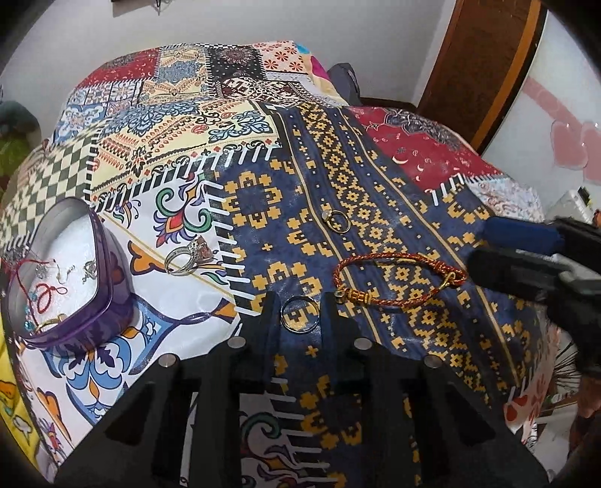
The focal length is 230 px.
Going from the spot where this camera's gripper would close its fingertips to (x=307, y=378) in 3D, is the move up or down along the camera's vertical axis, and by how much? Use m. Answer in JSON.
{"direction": "down", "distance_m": 0.032}

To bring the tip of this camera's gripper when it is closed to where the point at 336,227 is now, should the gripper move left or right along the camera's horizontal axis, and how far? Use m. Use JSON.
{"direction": "right", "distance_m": 0.025}

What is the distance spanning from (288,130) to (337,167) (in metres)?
0.05

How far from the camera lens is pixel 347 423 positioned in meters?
0.09

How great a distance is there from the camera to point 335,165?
18.1 centimetres

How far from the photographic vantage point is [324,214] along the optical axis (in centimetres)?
16.4

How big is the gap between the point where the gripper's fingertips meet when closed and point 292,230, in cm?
4.9

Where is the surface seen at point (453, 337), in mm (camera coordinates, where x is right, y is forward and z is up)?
(93, 110, -59)

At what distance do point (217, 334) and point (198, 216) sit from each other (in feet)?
0.25

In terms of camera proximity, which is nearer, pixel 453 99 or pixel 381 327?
pixel 381 327

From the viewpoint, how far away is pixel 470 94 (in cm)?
106.3

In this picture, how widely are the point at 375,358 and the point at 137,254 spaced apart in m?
0.14

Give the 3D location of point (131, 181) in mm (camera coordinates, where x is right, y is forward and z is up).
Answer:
(-130, 137, 46)

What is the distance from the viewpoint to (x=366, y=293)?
0.14 metres

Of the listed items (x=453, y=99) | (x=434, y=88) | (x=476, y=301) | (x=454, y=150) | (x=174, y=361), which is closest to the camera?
(x=174, y=361)

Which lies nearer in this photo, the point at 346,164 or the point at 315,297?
the point at 315,297

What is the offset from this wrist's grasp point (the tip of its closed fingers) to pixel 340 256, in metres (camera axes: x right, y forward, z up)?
(0.025, 0.016, 0.025)

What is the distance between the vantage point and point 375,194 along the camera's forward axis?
174 millimetres

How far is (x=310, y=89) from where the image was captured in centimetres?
48.8

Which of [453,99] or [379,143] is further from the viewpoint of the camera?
[453,99]

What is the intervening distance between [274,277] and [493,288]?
11.4 centimetres

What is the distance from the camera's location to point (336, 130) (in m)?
0.19

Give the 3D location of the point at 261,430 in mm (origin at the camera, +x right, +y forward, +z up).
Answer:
(-18, 80, -88)

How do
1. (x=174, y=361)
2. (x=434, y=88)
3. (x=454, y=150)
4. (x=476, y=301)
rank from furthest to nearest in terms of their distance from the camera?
1. (x=434, y=88)
2. (x=454, y=150)
3. (x=476, y=301)
4. (x=174, y=361)

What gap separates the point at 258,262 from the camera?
0.444ft

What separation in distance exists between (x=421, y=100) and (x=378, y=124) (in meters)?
2.04
